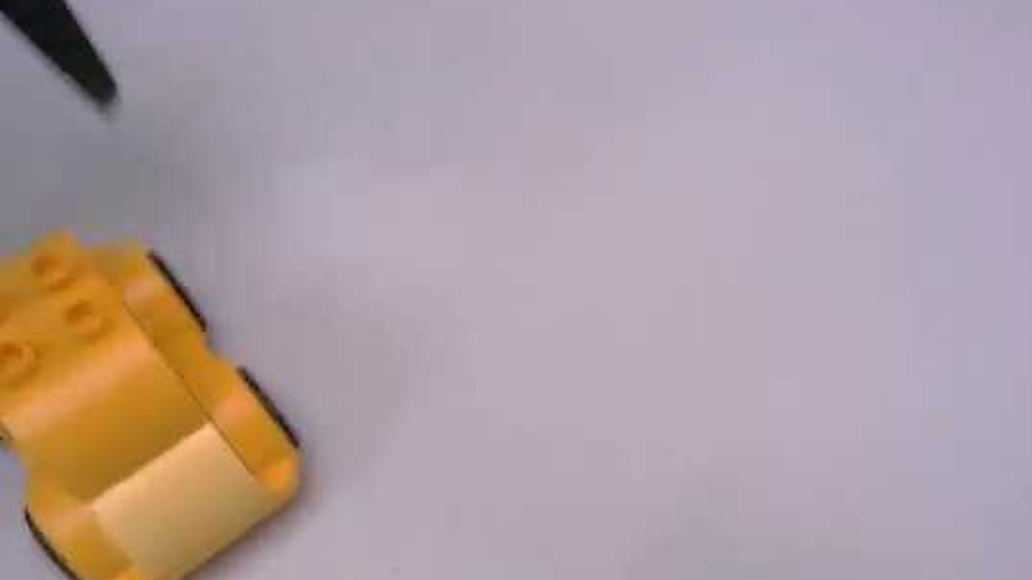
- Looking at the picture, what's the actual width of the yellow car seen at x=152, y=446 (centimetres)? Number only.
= 5.0
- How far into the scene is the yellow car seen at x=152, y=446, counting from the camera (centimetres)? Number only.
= 17.0
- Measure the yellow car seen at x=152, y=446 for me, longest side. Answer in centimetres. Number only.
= 8.7
